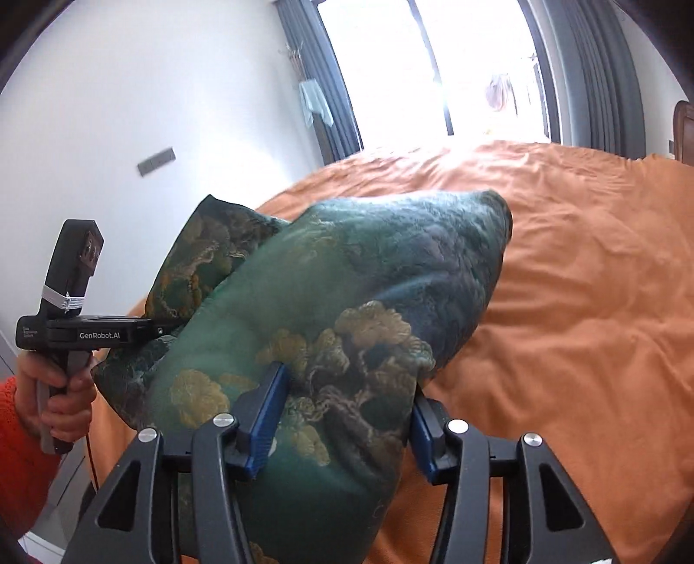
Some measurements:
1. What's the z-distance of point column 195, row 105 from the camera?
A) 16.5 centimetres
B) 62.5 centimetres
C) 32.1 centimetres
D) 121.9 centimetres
D
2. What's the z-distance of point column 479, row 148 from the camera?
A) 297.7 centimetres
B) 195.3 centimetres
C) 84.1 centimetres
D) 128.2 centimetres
C
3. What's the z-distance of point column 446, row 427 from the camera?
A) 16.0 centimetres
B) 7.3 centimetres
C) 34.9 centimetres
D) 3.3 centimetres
B
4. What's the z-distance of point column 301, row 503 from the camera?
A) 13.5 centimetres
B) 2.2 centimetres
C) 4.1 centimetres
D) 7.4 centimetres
D
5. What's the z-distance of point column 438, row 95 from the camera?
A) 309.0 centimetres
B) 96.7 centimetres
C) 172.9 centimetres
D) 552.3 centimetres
C
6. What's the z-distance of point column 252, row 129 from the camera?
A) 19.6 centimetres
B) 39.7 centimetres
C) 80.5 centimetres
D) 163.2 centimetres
D
